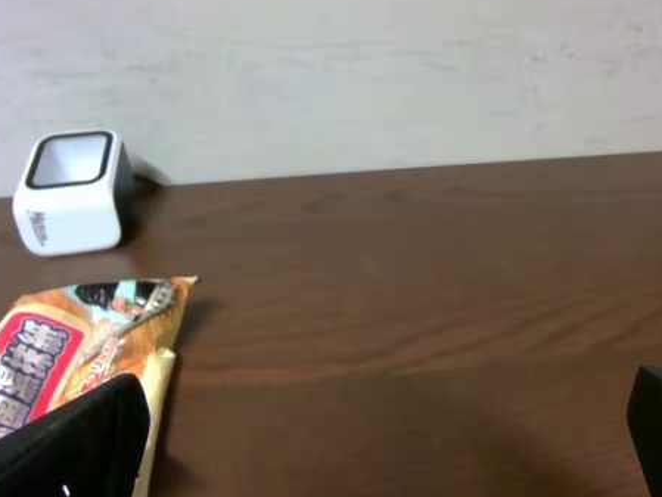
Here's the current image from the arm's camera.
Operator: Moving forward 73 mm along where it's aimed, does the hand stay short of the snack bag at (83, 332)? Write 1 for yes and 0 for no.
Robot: 1
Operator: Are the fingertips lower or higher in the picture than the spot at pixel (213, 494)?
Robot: higher
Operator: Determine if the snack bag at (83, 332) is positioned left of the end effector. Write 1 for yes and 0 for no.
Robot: 1
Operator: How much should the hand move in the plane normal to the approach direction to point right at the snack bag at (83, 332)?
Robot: 184 mm left, then 102 mm down
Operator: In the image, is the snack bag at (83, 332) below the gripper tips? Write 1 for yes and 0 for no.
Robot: 0
